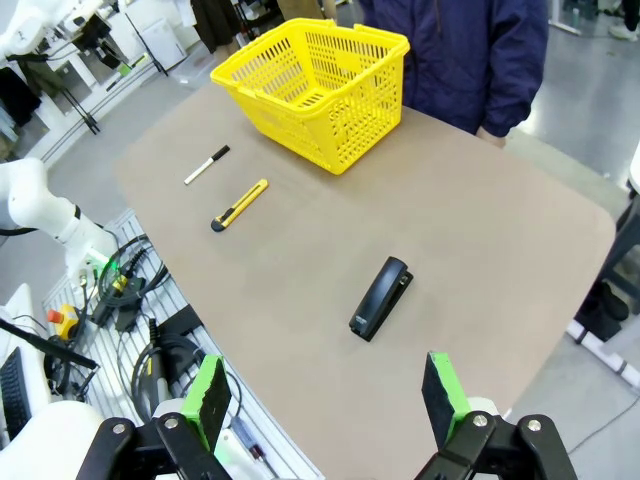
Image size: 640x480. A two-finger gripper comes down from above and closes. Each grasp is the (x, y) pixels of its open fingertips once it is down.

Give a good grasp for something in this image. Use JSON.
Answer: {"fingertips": [[367, 278], [398, 319]]}

